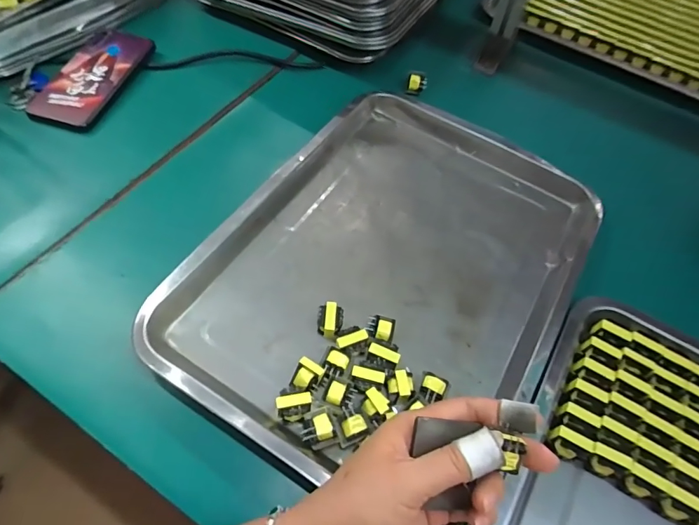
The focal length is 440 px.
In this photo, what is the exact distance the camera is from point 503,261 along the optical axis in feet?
1.373

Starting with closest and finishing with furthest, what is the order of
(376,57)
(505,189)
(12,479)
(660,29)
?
(505,189) < (376,57) < (660,29) < (12,479)

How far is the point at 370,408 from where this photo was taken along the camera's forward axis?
1.023ft

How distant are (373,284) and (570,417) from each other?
186 millimetres

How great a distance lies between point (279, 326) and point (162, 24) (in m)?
0.494

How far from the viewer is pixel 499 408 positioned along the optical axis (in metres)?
0.262

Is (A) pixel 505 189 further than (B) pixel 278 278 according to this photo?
Yes

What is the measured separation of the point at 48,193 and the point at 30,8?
237mm

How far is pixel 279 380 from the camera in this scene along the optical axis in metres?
0.341

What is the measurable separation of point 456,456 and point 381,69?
47.5 cm

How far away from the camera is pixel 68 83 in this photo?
49.0 centimetres

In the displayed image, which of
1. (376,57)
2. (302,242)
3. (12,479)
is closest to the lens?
(302,242)

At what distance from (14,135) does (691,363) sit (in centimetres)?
67.3

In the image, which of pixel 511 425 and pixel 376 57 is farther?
pixel 376 57

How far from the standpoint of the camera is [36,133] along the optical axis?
1.552ft

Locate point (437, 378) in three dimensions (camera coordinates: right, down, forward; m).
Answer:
(0.066, 0.087, 0.328)

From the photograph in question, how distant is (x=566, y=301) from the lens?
14.61 inches

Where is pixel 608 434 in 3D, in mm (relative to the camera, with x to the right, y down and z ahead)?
(184, 122, 311)

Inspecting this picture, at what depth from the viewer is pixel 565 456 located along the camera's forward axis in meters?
0.312

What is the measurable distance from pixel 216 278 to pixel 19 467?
107.0 centimetres

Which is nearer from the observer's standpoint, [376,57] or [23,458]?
[376,57]

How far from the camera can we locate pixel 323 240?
1.359ft

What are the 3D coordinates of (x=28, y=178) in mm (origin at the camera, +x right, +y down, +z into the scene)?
(-329, -86, 449)
